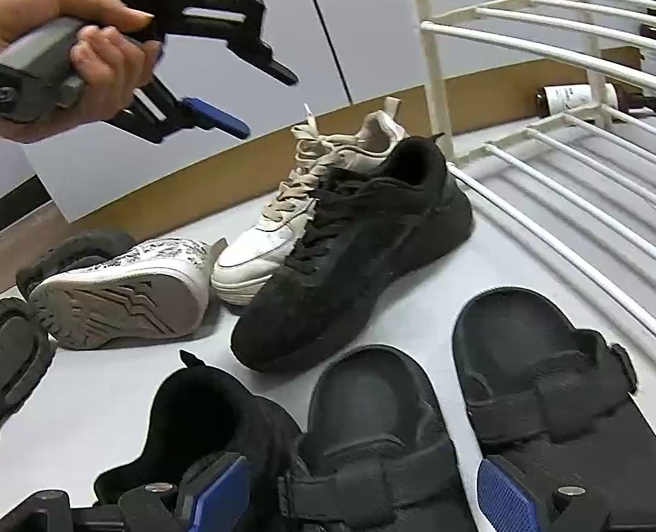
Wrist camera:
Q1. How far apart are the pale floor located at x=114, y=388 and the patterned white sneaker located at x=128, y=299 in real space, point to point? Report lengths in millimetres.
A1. 103 mm

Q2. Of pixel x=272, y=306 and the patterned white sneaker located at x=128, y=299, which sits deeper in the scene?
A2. the patterned white sneaker located at x=128, y=299

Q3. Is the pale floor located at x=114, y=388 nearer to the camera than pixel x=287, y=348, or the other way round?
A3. pixel x=287, y=348

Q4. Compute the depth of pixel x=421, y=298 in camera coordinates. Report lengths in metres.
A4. 0.462 m

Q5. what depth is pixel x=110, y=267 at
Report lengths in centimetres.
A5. 53.5 cm

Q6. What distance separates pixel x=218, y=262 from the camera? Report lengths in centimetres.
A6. 53.2 cm

